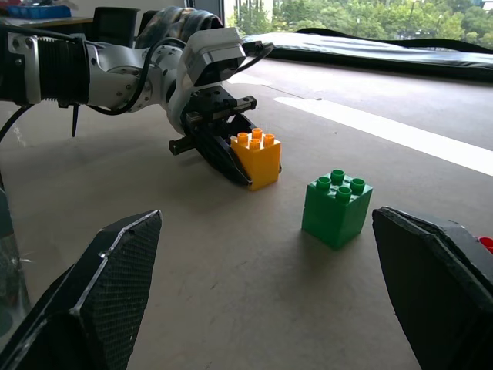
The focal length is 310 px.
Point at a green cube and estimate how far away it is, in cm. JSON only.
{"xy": [337, 198], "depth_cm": 18.9}
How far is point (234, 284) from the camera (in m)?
0.18
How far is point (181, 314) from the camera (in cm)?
16.6
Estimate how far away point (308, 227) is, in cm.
21.5
